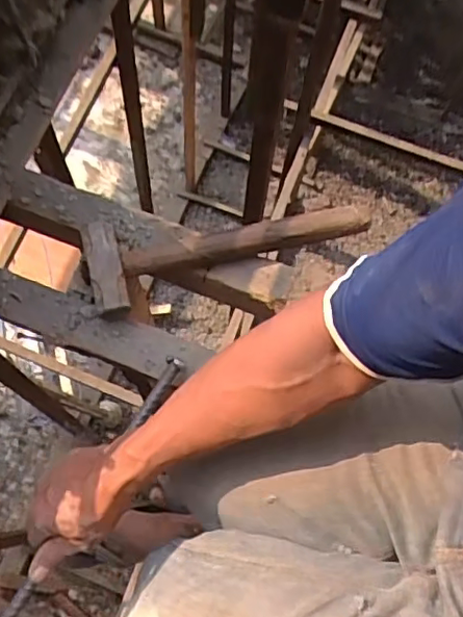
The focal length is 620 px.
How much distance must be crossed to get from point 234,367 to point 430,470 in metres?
0.188

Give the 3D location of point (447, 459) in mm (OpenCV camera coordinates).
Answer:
(176, 123, 509)

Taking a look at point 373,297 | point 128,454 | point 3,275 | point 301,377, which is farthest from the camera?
point 3,275

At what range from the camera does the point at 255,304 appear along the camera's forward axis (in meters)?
0.692

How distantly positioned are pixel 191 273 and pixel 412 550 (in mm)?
348

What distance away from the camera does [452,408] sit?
526mm

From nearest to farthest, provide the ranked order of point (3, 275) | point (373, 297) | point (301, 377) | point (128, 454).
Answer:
point (373, 297) → point (301, 377) → point (128, 454) → point (3, 275)

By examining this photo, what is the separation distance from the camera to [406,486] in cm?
51.6

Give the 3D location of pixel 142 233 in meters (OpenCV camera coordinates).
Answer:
(-0.100, -0.083, 0.688)

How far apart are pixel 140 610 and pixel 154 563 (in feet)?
0.225

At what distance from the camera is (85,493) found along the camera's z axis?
524 mm

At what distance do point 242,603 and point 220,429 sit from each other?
145 mm

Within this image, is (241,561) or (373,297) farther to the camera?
(241,561)

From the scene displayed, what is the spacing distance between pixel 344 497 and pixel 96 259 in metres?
0.336

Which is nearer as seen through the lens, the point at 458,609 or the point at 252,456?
the point at 458,609

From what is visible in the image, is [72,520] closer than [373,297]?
No

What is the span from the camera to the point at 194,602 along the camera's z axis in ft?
1.656

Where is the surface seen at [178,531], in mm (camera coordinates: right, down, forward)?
(-82, 342, 940)

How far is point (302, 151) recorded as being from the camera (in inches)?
82.83

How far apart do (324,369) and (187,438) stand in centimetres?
12.3

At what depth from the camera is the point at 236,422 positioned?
0.477m

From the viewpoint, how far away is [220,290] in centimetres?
69.9

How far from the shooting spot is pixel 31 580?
0.542 m
